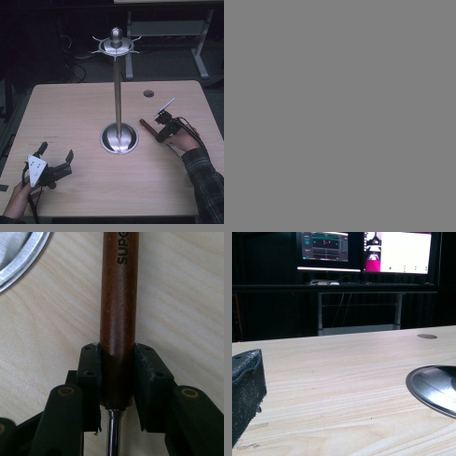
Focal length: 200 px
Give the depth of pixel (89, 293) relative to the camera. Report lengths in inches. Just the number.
5
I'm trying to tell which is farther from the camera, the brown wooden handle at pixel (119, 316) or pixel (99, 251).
pixel (99, 251)
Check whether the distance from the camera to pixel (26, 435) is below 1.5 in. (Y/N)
N
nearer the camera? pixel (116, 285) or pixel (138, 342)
pixel (116, 285)
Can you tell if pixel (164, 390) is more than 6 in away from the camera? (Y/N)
N
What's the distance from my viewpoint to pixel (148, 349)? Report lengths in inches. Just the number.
4
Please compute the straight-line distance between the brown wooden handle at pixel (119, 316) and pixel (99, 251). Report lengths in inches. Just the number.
2
